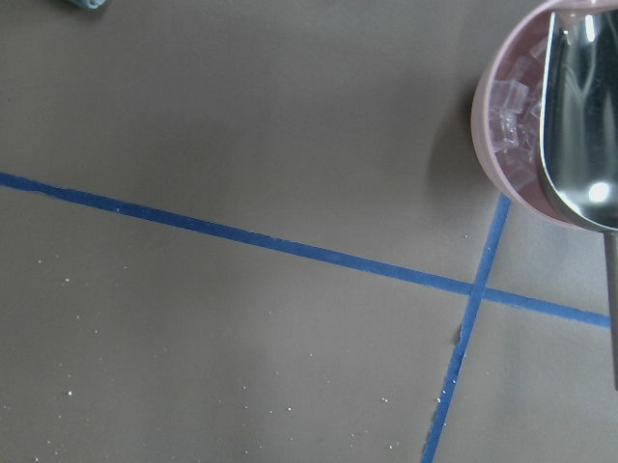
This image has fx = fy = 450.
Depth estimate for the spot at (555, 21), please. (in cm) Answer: 26.7 cm or so.
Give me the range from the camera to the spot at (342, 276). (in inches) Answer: 13.8 in.
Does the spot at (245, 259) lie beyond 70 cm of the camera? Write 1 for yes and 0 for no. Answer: 0
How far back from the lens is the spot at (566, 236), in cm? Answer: It's about 35.9 cm away.
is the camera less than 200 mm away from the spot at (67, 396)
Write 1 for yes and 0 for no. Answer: 0
